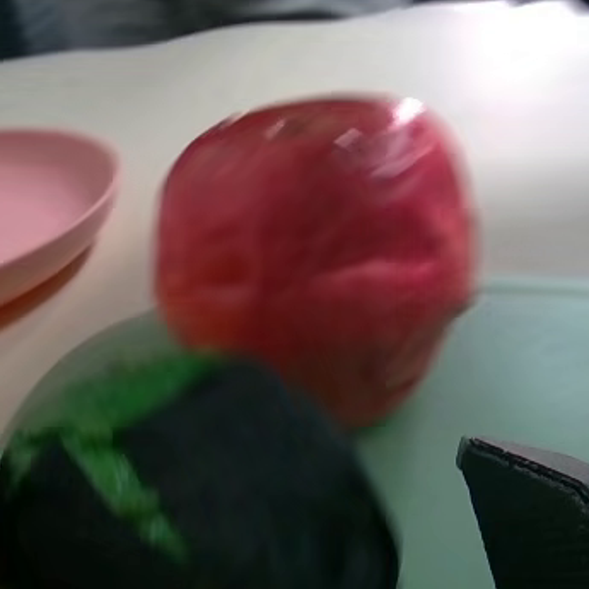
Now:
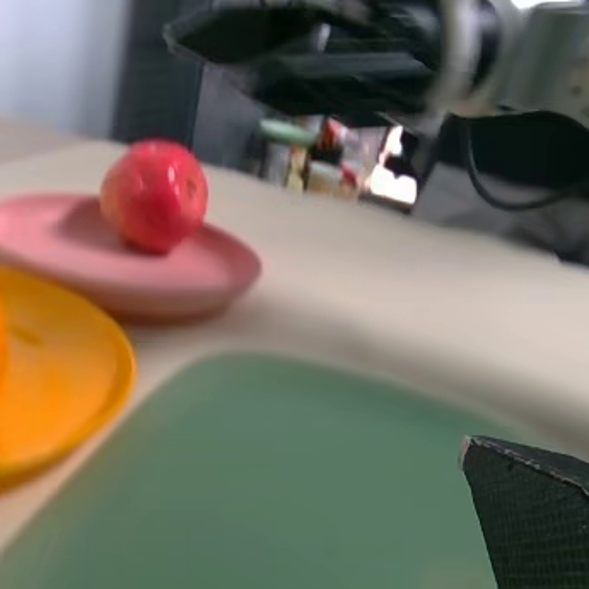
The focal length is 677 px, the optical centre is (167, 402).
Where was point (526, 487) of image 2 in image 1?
on the gripper
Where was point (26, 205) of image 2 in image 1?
out of view
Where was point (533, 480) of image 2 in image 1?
on the gripper
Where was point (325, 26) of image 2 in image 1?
out of view
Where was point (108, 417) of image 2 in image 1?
out of view
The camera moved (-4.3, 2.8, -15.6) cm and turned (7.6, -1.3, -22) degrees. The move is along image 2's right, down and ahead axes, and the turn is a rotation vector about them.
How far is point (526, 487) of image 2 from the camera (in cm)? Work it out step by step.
In image 1: it moves with the camera, so can't triangulate
Depth by eye ≈ 8.5 cm
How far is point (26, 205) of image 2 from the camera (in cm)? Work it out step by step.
In image 1: out of view, so can't triangulate
Depth by eye ≈ 50.4 cm
